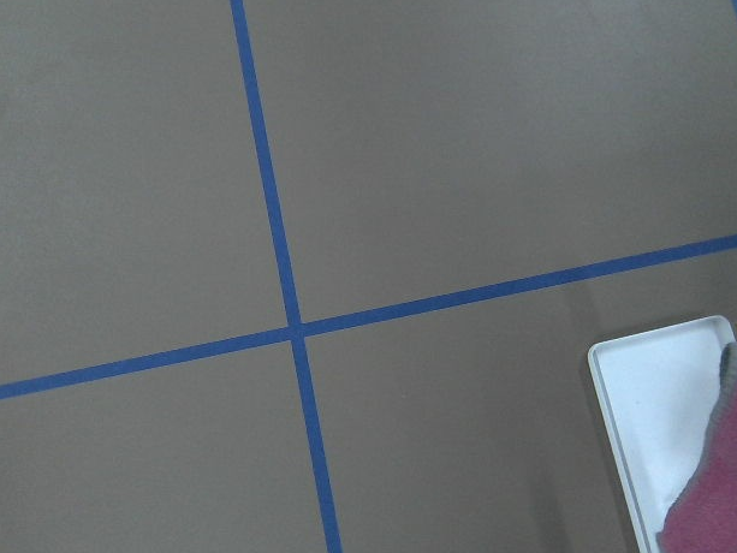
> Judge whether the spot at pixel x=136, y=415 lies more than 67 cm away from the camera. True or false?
False.
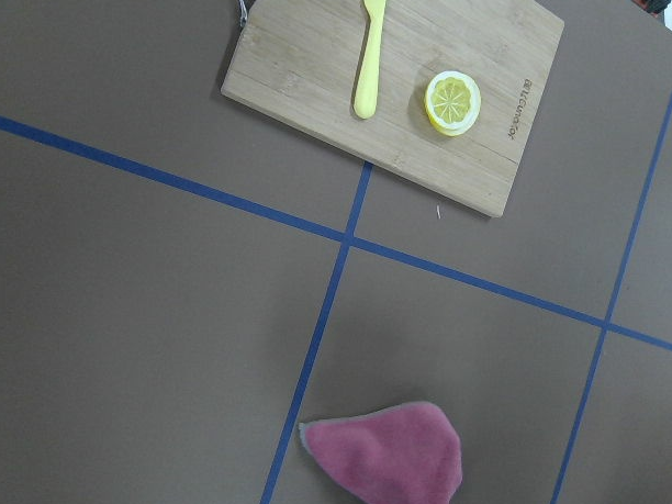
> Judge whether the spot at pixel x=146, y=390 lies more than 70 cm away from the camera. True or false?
False.
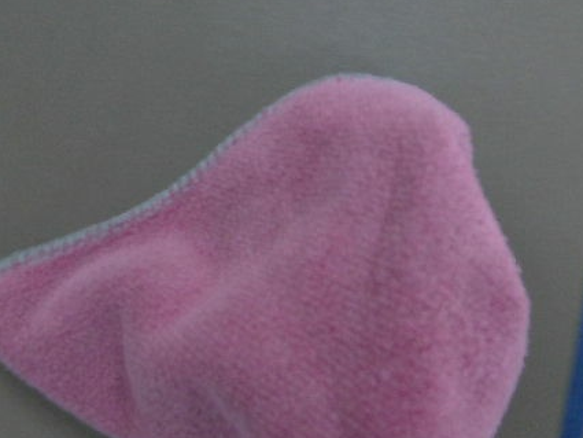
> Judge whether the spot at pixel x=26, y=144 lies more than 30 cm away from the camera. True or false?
False.
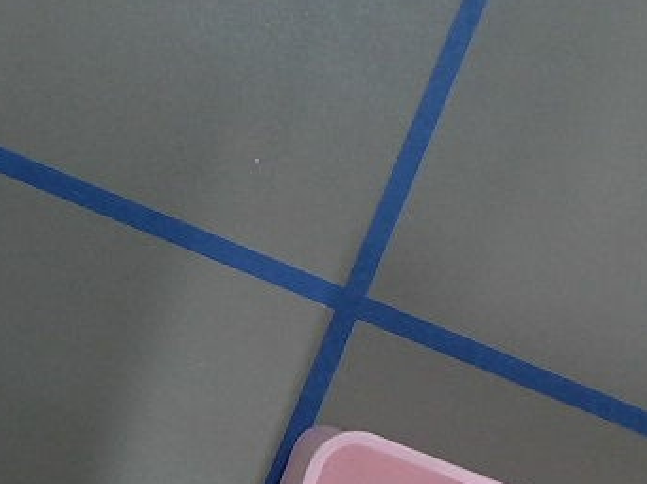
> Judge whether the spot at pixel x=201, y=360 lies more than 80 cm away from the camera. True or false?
False.
